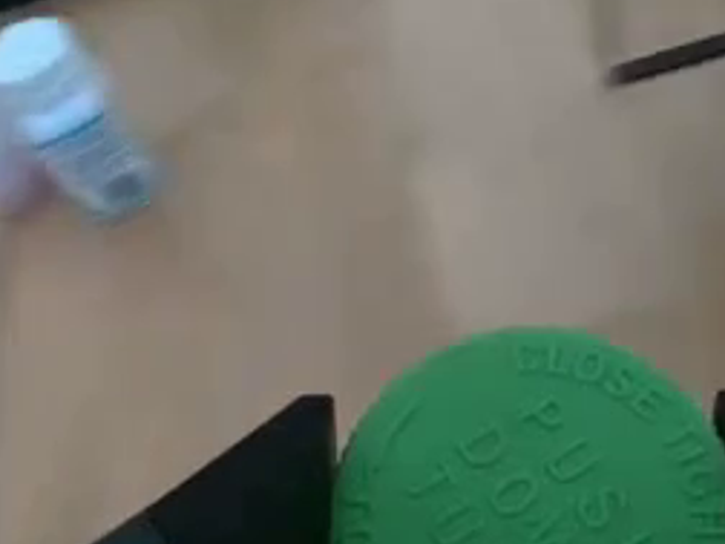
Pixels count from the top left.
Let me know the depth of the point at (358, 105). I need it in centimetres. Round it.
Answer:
44 cm
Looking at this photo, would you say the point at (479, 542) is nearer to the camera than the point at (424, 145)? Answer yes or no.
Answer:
yes
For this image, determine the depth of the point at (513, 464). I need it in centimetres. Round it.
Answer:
10 cm
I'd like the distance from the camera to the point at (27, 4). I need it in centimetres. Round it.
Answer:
55 cm
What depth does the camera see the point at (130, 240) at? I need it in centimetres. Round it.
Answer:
43 cm
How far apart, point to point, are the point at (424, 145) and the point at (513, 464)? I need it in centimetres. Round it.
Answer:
32 cm
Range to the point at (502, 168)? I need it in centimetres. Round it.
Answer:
39 cm
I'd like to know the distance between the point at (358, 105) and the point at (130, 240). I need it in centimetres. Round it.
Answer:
12 cm
